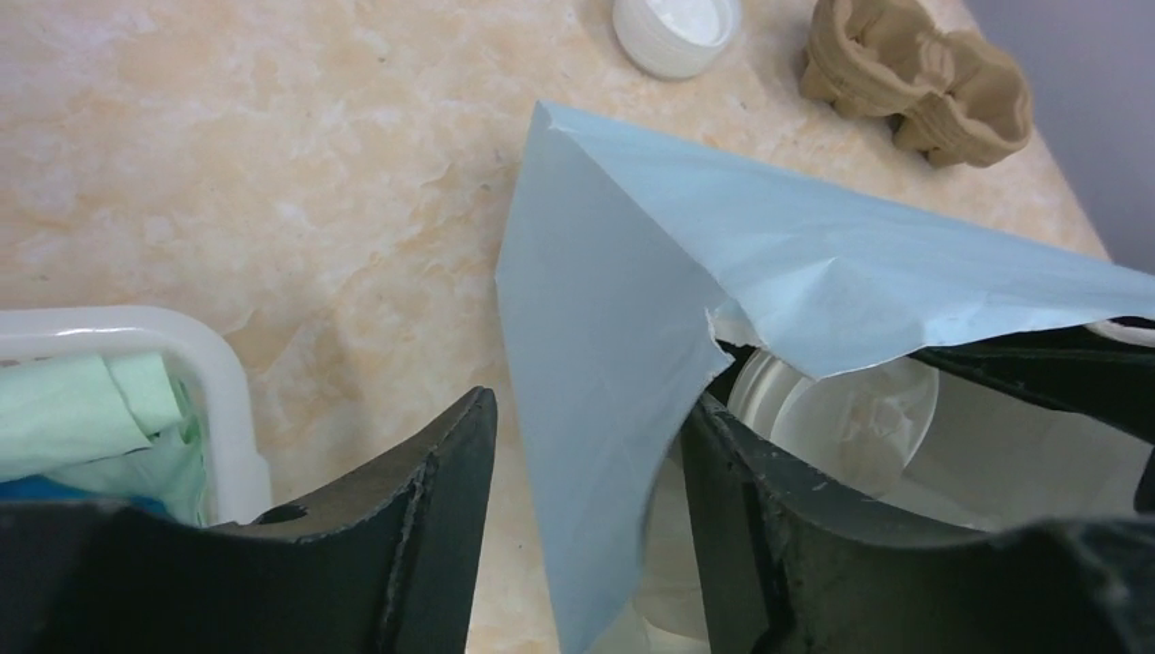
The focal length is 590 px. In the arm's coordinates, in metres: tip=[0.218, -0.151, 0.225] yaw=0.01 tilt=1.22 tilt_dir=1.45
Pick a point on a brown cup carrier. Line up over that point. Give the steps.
Brown cup carrier: pixel (888, 82)
Where the gripper would land: (466, 472)
Offset right in the picture ≈ 0.297 m
Offset up in the picture ≈ 0.299 m
Picture right, in the arm's axes = (cos(yaw), sin(yaw)) = (cos(0.01), sin(0.01)) = (1.000, 0.010)
Picture up, in the arm's axes = (-sin(yaw), cos(yaw)) = (-0.010, 1.000)
Move = offset right * picture right + offset up * picture up = 0.297 * (1.000, 0.010) + 0.299 * (-0.010, 1.000) = (0.294, 0.302) m
New position = tip + move = (0.218, -0.151) + (0.294, 0.302) = (0.512, 0.151) m
Length of the move = sqrt(0.294^2 + 0.302^2) = 0.421 m
Lined up before moving (within 0.02 m)? 0.421 >= 0.02, so no
